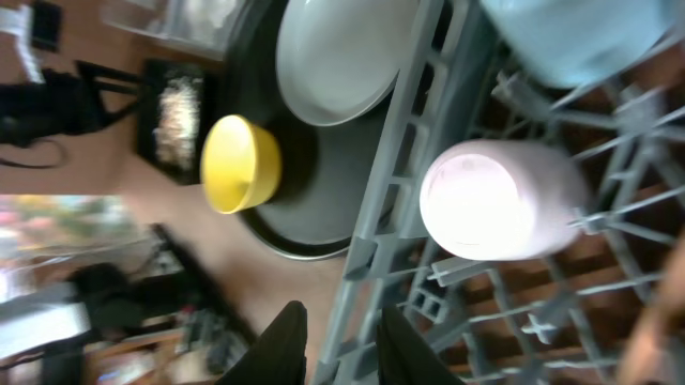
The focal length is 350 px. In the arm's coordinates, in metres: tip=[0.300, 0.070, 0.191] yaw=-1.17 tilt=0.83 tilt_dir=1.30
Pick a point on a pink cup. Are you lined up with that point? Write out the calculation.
Pink cup: at (498, 198)
Where the gripper would land if lowered straight down: (480, 268)
Error right in the image ≈ 0.013 m
Error up in the image ≈ 0.036 m
Image right, in the arm's axes = (cos(yaw), sin(yaw)) = (cos(-1.17), sin(-1.17)) = (0.390, -0.921)
Image up, in the arm's axes = (-sin(yaw), cos(yaw)) = (0.921, 0.390)
Move = error right × image right + error up × image up = 0.013 × (0.390, -0.921) + 0.036 × (0.921, 0.390) = (0.038, 0.002) m
Goal = tip + move = (0.300, 0.070) + (0.038, 0.002) = (0.338, 0.072) m
Length of the move = √(0.038² + 0.002²) = 0.038 m
Lined up (within 0.02 m)? 0.038 ≥ 0.02, so no
